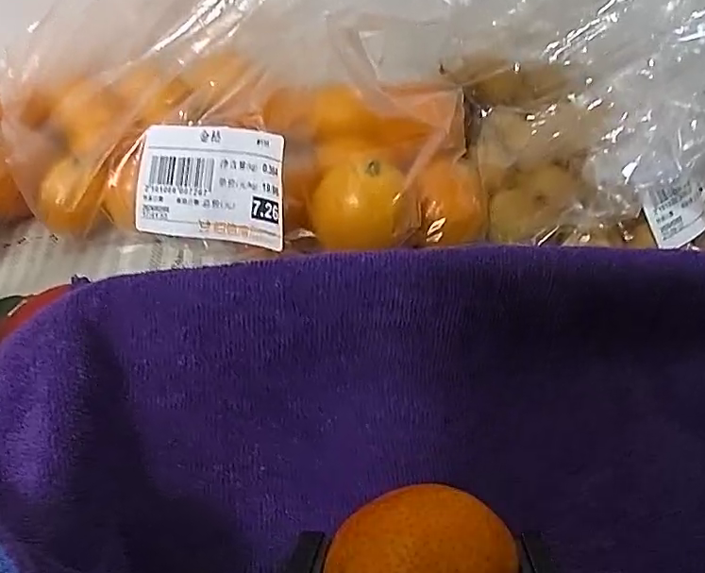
measured distance the spot at pixel (503,293) to the spot at pixel (304,522) (inches)	3.1
distance camera to the spot at pixel (19,171) (inches)	7.8
the spot at pixel (656,153) depth (inches)	6.9
lens-to-spot at pixel (670,301) distance (inches)	6.2
nearer the camera, the spot at pixel (304,522) or the spot at pixel (166,115)	spot at pixel (304,522)
